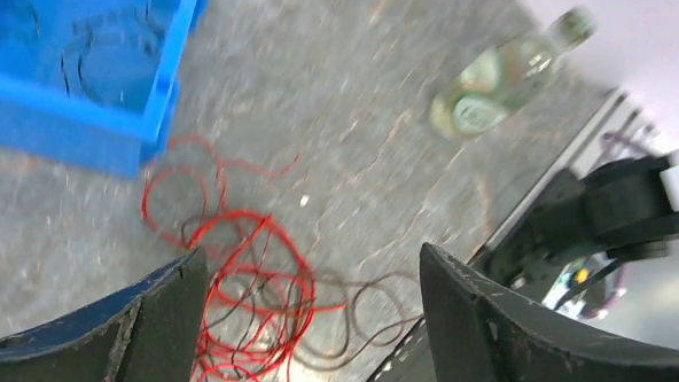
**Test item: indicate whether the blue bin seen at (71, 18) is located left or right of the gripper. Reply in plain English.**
It's left for the blue bin.

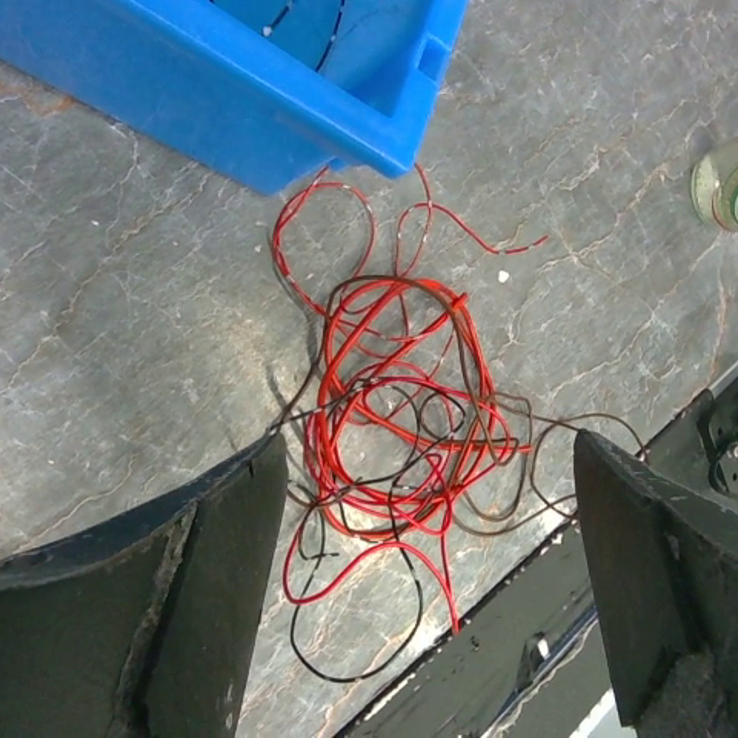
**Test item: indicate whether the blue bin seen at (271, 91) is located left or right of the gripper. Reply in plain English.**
It's left for the blue bin.

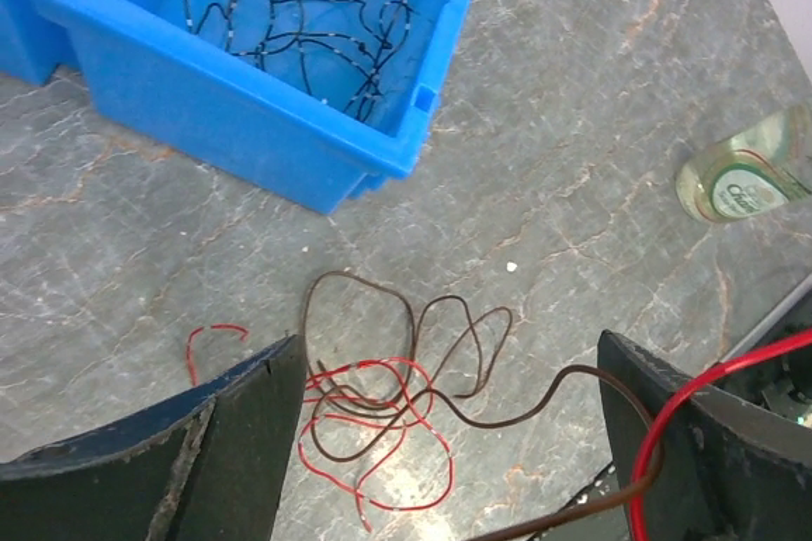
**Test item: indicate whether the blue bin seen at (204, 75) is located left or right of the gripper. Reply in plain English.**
It's left for the blue bin.

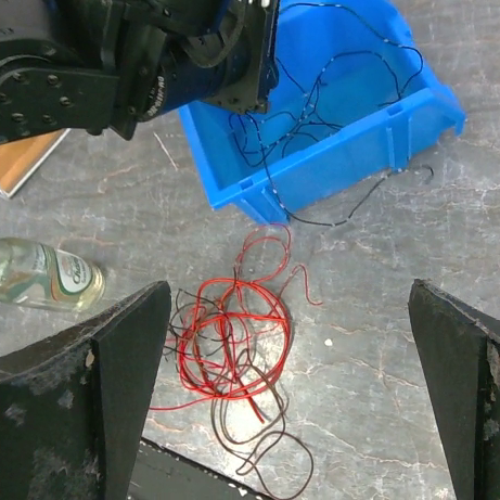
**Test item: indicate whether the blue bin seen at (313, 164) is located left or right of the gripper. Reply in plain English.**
It's right for the blue bin.

